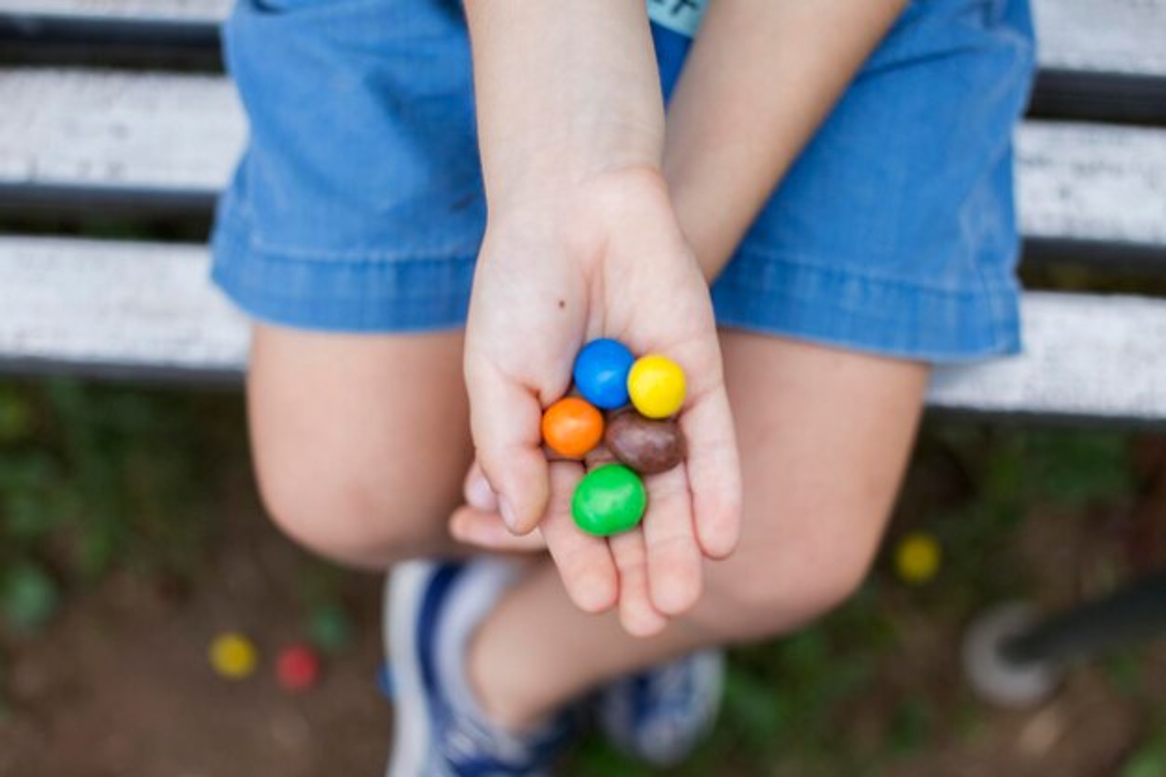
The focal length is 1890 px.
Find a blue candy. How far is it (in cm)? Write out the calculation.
Location: (604, 373)
Edges: (604, 338), (604, 408)
Span in pixels = 408 - 338 = 70 px
Physical span ≈ 1.7 cm
Depth = focal length * physical span / span in pixels = 1890 * 1.7 / 70 = 45.9 cm
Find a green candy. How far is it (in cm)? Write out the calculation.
Location: (610, 500)
Edges: (576, 522), (643, 481)
Span in pixels = sqrt((643 - 576)^2 + (522 - 481)^2) = 79 px
Physical span ≈ 1.9 cm
Depth = focal length * physical span / span in pixels = 1890 * 1.9 / 79 = 45.5 cm
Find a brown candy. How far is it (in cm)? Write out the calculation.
Location: (645, 442)
Edges: (608, 429), (684, 453)
Span in pixels = sqrt((684 - 608)^2 + (453 - 429)^2) = 80 px
Physical span ≈ 2.0 cm
Depth = focal length * physical span / span in pixels = 1890 * 2.0 / 80 = 47.2 cm
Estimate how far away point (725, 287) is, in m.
0.548
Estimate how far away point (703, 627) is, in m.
0.569
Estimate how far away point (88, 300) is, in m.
0.612
